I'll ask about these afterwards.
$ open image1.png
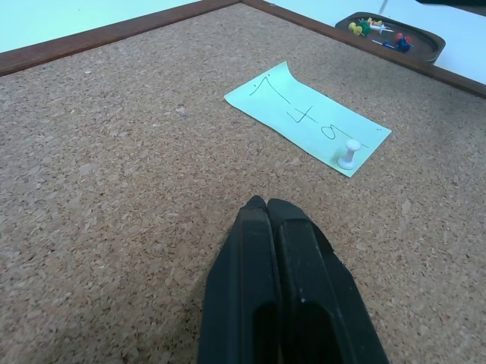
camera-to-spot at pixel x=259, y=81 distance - 171 mm.
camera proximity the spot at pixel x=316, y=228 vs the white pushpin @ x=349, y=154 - The spot at pixel x=316, y=228.
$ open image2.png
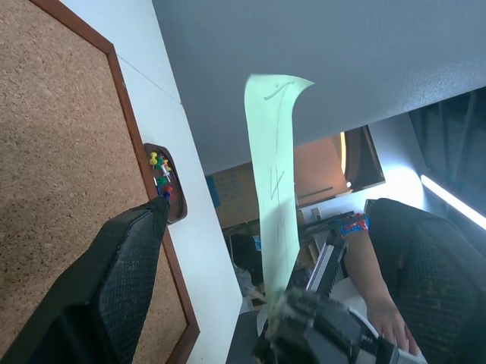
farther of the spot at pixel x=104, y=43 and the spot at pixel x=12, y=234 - The spot at pixel x=104, y=43.
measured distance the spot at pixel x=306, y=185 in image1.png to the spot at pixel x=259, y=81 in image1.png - 79 mm.
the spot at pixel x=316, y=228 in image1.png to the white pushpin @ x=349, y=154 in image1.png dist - 58 mm.
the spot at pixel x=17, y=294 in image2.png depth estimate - 122 mm.
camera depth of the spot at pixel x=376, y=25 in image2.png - 715 mm.
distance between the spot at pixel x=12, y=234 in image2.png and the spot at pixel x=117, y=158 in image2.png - 115 mm.
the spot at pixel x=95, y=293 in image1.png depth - 83 mm.
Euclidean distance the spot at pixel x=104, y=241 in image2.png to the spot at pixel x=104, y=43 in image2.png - 260 mm.
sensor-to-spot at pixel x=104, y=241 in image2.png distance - 69 mm.
